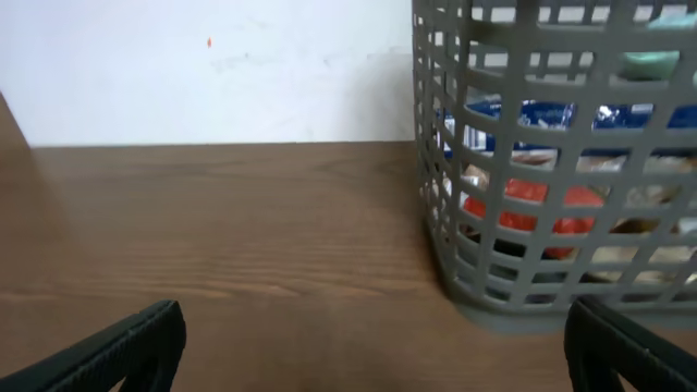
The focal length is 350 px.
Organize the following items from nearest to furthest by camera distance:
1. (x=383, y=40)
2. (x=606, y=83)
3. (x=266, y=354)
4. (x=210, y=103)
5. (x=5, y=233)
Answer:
1. (x=606, y=83)
2. (x=266, y=354)
3. (x=5, y=233)
4. (x=383, y=40)
5. (x=210, y=103)

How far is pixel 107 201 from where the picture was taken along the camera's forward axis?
0.46 meters

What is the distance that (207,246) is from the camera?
14.99 inches

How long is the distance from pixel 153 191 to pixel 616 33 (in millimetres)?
518

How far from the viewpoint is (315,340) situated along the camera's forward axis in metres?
0.28

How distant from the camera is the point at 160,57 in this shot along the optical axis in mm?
556

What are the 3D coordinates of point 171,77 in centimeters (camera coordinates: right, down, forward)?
(-29.2, -19.4, 57.3)

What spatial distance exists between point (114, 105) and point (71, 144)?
12.6 centimetres

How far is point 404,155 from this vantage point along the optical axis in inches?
22.56

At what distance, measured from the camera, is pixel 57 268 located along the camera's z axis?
354mm

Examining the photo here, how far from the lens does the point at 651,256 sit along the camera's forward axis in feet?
0.69

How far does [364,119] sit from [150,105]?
1.192 feet

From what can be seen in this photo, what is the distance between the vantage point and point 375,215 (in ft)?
1.40

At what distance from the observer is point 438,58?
0.23 meters

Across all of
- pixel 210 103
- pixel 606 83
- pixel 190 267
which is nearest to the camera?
pixel 606 83

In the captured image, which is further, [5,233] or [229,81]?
[229,81]

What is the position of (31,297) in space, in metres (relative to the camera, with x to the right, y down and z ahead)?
(-0.293, 0.093, 0.321)

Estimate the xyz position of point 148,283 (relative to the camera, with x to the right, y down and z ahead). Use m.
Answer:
(-0.192, 0.083, 0.334)

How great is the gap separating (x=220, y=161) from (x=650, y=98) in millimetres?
533

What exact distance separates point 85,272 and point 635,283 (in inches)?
18.39

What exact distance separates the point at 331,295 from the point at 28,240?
358mm

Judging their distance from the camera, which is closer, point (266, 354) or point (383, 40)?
point (266, 354)

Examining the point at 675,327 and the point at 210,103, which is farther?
the point at 210,103
